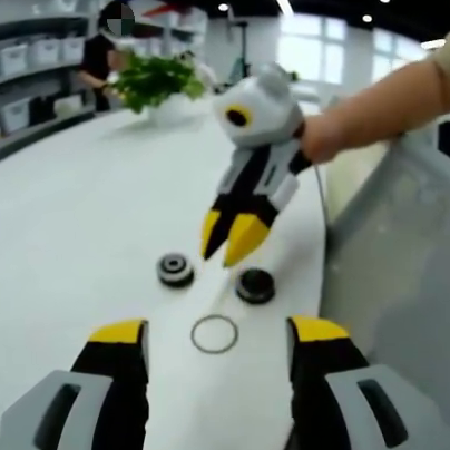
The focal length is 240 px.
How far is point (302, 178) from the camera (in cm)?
47.4
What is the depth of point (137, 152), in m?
0.620
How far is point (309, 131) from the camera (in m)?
0.229
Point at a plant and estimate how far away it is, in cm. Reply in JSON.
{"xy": [150, 80], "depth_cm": 71.6}
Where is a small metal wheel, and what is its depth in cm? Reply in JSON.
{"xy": [175, 271], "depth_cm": 24.9}
